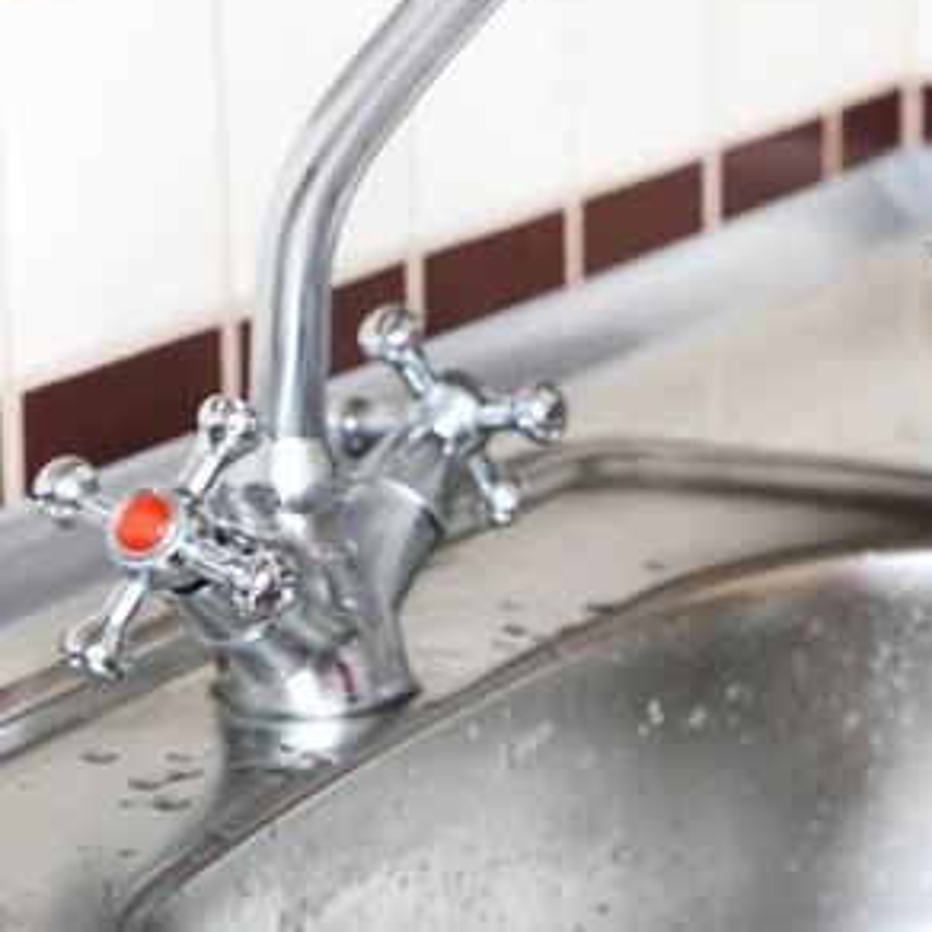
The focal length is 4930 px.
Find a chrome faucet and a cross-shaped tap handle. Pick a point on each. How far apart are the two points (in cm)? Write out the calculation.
Chrome faucet: at (429, 454), depth ≈ 121.6 cm
Cross-shaped tap handle: at (167, 537), depth ≈ 110.5 cm
Gap across the image ≈ 4.9 cm
Depth gap = 121.6 − 110.5 = 11.1 cm
Distance = √(gap across the image² + depth gap²) = √(4.9² + 11.1²) = 12.1 cm
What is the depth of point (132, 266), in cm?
127.4
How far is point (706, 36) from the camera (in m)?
1.580
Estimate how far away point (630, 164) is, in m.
1.538
